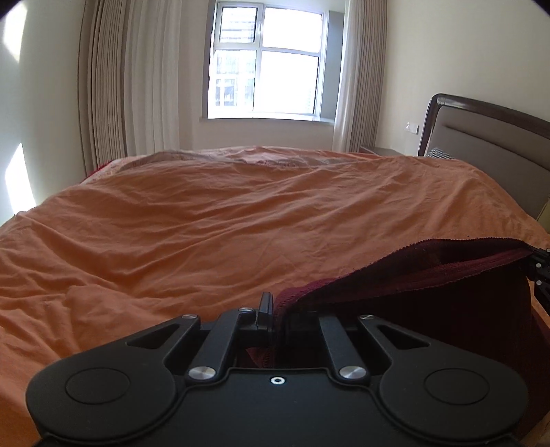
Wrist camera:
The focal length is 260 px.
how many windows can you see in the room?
There is one window in view.
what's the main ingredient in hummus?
Chickpeas
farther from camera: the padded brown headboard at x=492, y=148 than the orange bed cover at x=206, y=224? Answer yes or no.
Yes.
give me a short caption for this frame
Gripper holding dark cloth over a bed
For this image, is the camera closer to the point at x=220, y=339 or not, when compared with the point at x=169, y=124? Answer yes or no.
Yes.
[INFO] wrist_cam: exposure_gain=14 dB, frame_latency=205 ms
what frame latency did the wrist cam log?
The wrist cam logged a frame latency of 205 ms.
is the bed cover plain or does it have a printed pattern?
It's plain, with soft wrinkles and no printed pattern.
